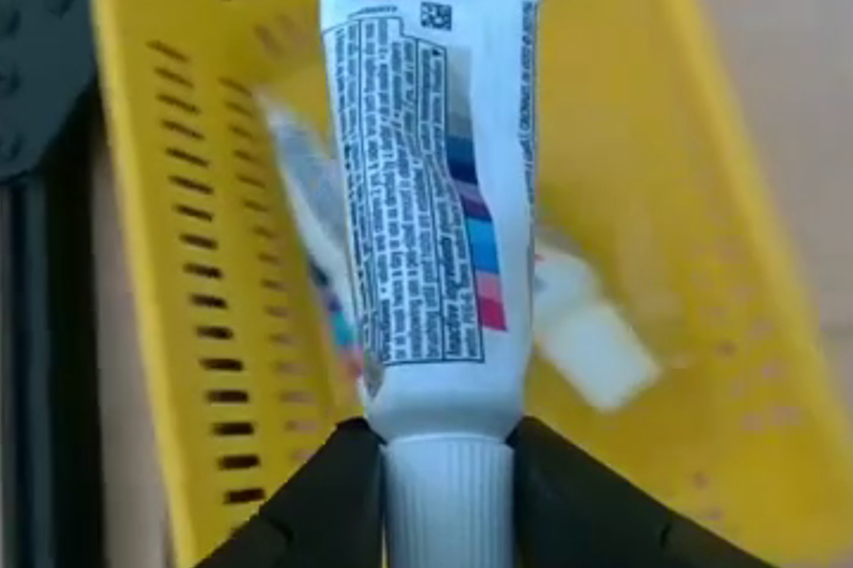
### In the wrist camera, up or down from the end effector centerline, how far is the white tube at (431, 231)? [cm]
up: 3.2

